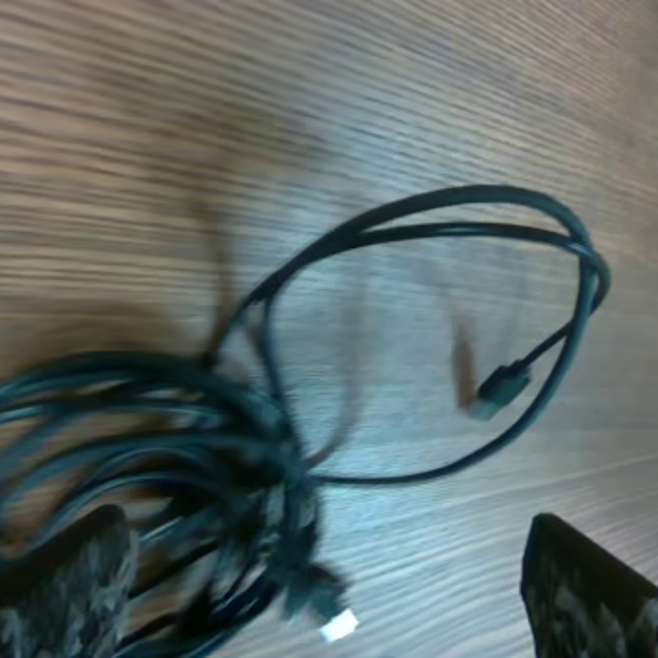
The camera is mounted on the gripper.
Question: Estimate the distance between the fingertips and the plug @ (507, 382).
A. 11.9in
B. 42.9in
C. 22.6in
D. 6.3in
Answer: D

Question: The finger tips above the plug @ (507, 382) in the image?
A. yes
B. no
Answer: B

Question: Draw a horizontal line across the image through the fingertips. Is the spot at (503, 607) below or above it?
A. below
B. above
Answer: A

